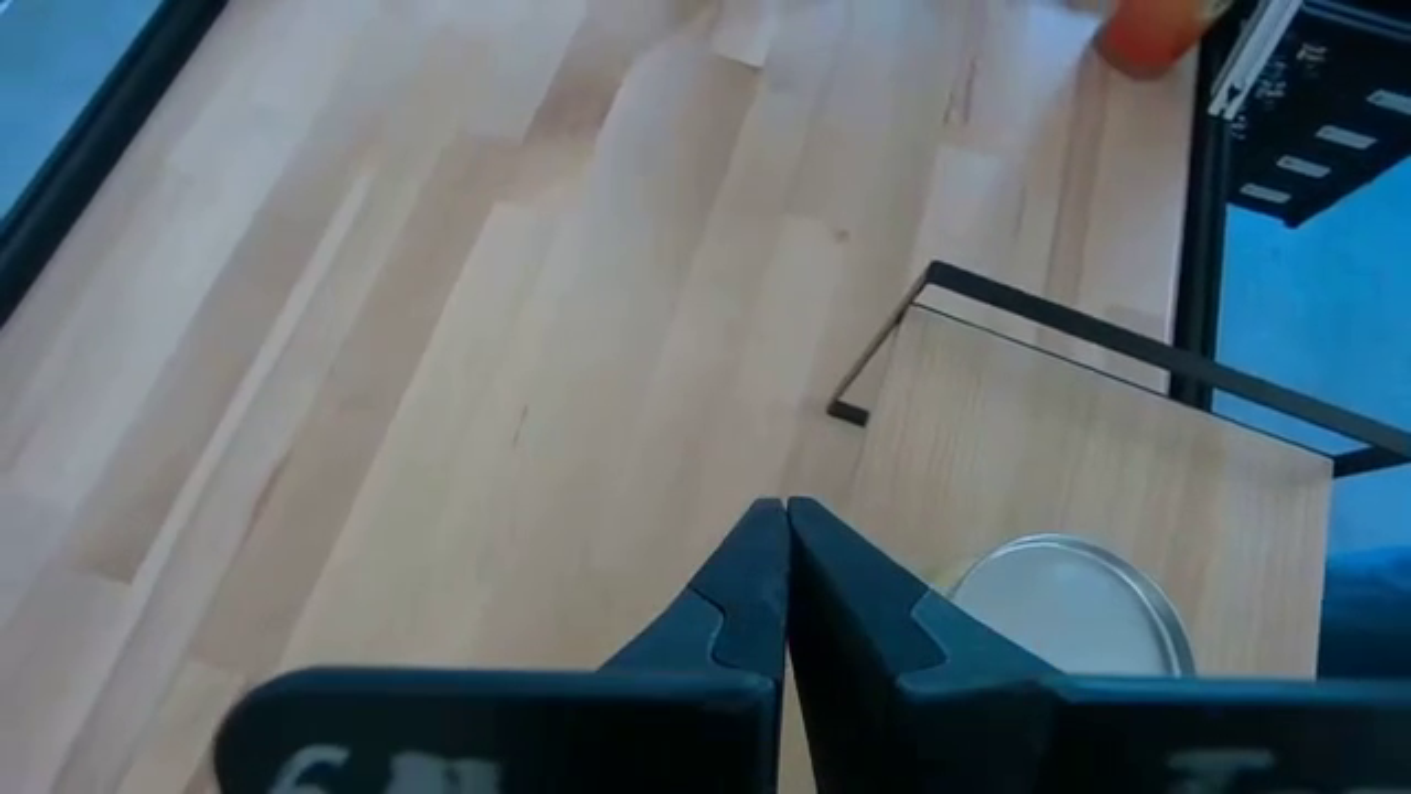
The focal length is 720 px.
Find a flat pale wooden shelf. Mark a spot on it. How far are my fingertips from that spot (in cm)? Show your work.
Where the fingertips would meet: pixel (778, 529), depth ~ 11.0 cm
Flat pale wooden shelf: pixel (1037, 444), depth ~ 29.9 cm
Ahead = object depth - fingertip depth = 29.9 - 11.0 = 18.9 cm
Right of the fingertips ~ 12.7 cm
Down from the fingertips ~ -0.2 cm
Total distance = sqrt(ahead**2 + right**2 + down**2) = sqrt(18.9**2 + 12.7**2 + (-0.2)**2) = 22.8 cm
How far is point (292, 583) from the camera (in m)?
0.396
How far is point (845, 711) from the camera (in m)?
0.073
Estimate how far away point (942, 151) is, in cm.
52.5
